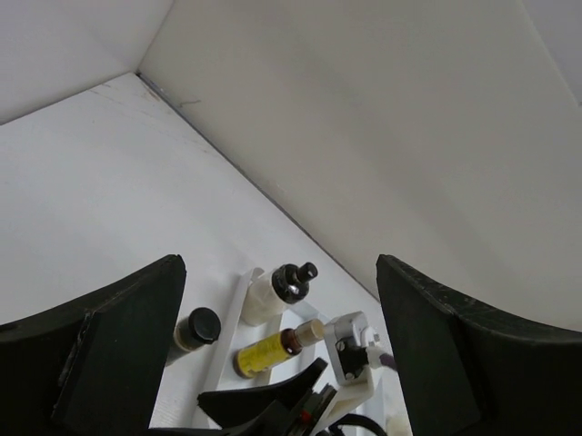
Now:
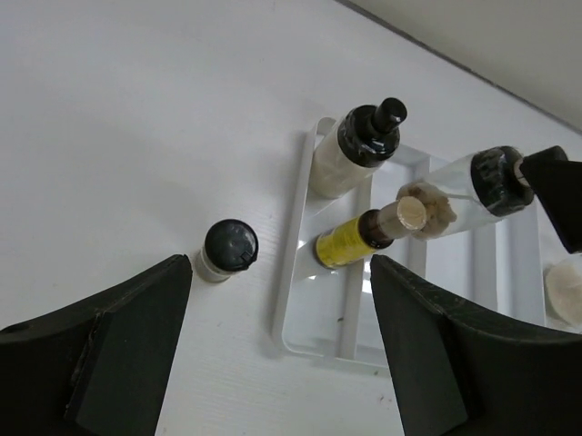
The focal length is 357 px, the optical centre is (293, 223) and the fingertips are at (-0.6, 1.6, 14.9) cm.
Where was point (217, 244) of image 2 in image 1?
[197, 320]
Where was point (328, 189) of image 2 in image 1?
[253, 317]
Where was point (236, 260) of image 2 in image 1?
[207, 335]
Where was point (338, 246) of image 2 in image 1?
[260, 353]
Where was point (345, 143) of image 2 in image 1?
[277, 283]
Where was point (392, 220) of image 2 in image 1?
[306, 332]
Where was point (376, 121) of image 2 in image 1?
[298, 273]
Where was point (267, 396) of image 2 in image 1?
out of view
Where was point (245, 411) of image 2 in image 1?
out of view
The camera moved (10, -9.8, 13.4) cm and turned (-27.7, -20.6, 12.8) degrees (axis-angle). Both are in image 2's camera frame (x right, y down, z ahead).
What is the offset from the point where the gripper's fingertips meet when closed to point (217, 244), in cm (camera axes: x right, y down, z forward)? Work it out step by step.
Same point in image 1: (197, 320)
Lens distortion: small
With the camera's turn undone = (197, 320) rotated by (27.7, 20.6, -12.8) degrees = (333, 147)
Shift in x = 333 - 217 = 116 px
Pixels from centre = 333 - 293 = 40 px
Depth = (focal length × move right - pixels from centre × move ahead) / shift = (357 × 10 - 40 × 13.4) / 116 = (3570 - 536) / 116 = 3034 / 116 = 26.2 cm
Right of the camera = (x - centre x) × depth / focal length = (217 - 293) × 26.2 / 357 = -5.6 cm
Down from the camera = (y - centre y) × depth / focal length = (244 - 223) × 26.2 / 357 = 1.5 cm
Offset = (right, down, depth) - fingertips = (-5.6, 1.5, 26.2) - (-0.6, 1.6, 14.9) = (-5.0, -0.1, 11.3) cm
Would closing now pinch that exact spot? no
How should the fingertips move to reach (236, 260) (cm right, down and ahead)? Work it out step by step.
Same point in image 1: (207, 335)
Lens distortion: small
With the camera's turn undone = (207, 335) rotated by (27.7, 20.6, -12.8) degrees = (346, 159)
Shift in x = 346 - 236 = 110 px
Pixels from centre = 346 - 293 = 53 px
Depth = (focal length × move right - pixels from centre × move ahead) / shift = (357 × 10 - 53 × 13.4) / 110 = (3570 - 710.2) / 110 = 2859.8 / 110 = 26.0 cm
Right of the camera = (x - centre x) × depth / focal length = (236 - 293) × 26.0 / 357 = -4.2 cm
Down from the camera = (y - centre y) × depth / focal length = (260 - 223) × 26.0 / 357 = 2.7 cm
Offset = (right, down, depth) - fingertips = (-4.2, 2.7, 26.0) - (-0.6, 1.6, 14.9) = (-3.6, 1.1, 11.1) cm
Would closing now pinch that exact spot? no
